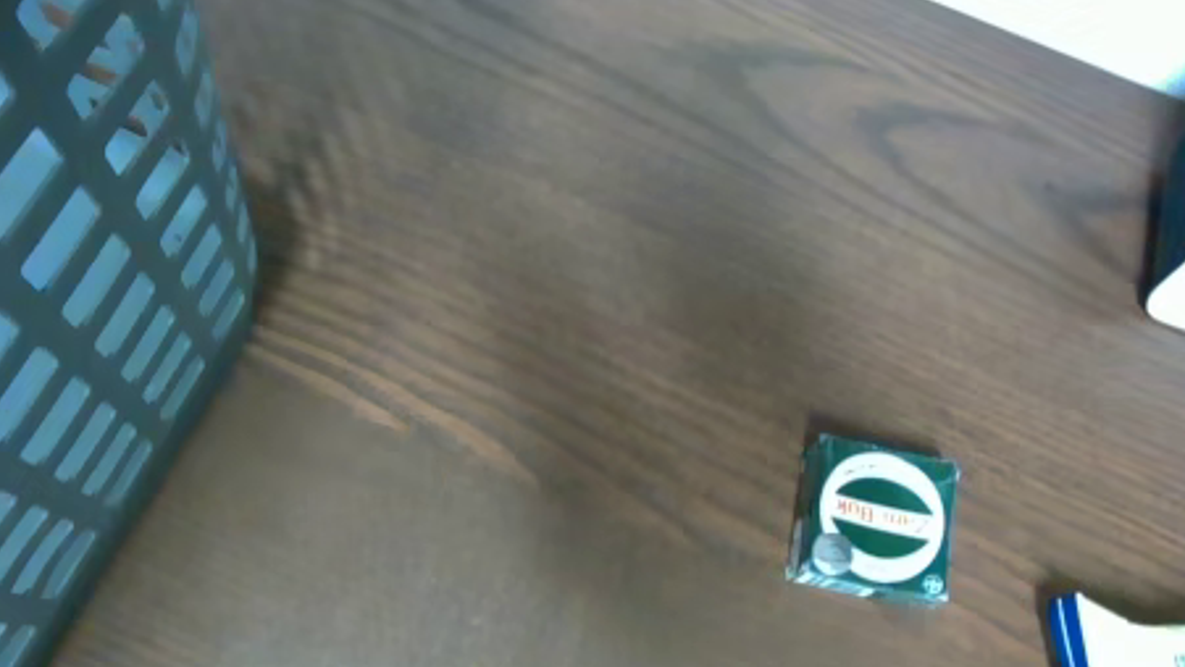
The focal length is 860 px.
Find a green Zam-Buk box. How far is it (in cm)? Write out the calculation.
Position in the image: (876, 492)
Edges: (798, 509), (949, 531)
Size in the image = sqrt((949 - 798)^2 + (531 - 509)^2) = 153 px
Real size: about 6.5 cm
Depth = focal length * real size / size in the image = 860 * 6.5 / 153 = 36.5 cm
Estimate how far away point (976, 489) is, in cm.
40.1
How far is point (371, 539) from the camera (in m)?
0.364
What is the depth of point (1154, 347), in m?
0.435
